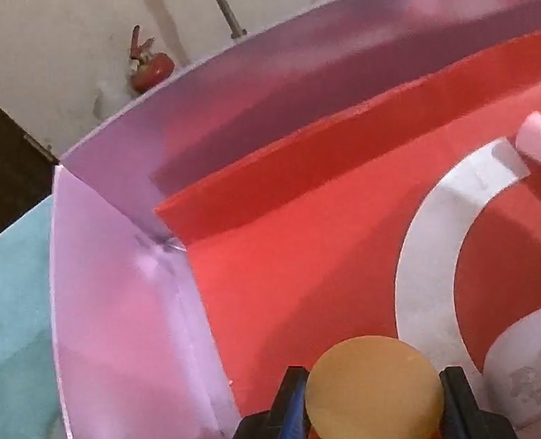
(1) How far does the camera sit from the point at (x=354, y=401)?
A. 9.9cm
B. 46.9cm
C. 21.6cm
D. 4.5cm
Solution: A.
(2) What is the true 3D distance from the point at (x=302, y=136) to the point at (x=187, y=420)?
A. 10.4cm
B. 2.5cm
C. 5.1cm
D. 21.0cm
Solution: A.
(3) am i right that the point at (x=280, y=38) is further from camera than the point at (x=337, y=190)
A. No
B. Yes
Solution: A.
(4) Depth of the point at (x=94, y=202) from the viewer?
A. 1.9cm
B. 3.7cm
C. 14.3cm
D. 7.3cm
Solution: C.
